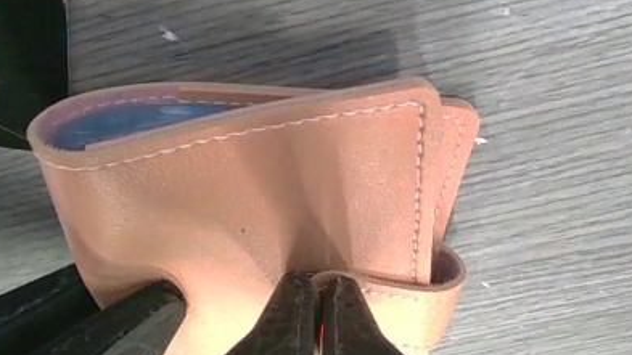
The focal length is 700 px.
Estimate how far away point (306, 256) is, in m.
0.146
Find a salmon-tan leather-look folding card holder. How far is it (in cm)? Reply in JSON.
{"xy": [222, 183], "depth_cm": 13.0}
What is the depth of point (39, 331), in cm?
13.7
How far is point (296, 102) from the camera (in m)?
0.121
